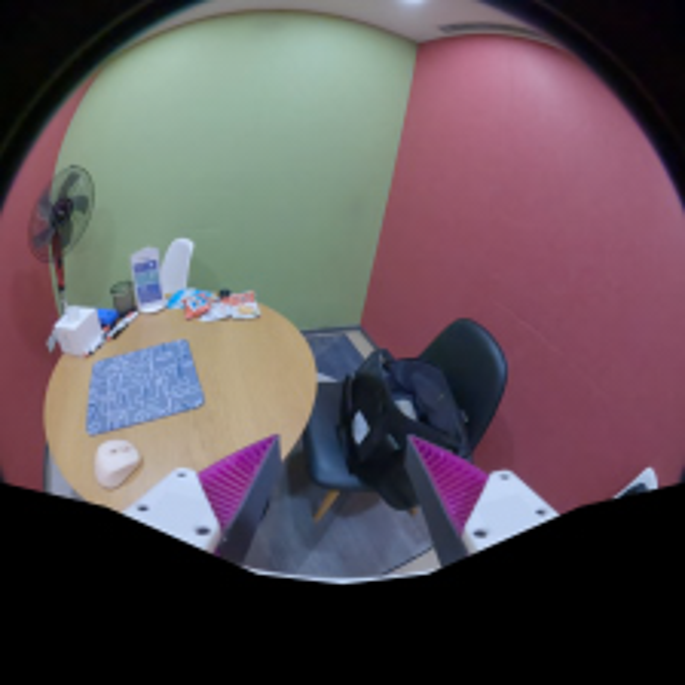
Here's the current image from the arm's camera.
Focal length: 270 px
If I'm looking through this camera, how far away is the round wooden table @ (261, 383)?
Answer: ~55.9 centimeters
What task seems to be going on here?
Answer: Probably handling items on a table
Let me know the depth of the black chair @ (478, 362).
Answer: ~75.1 centimeters
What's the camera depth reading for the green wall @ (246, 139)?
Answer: ~107.1 centimeters
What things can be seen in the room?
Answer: There is a round table with a patterned mat, a white box, a dark cup, a sign and some small packets, along with a standing fan and a dark chair holding a black bag.
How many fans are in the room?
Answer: There is one fan.
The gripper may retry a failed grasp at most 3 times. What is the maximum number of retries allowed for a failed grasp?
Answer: 3 times
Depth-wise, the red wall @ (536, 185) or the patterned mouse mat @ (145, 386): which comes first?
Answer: the patterned mouse mat
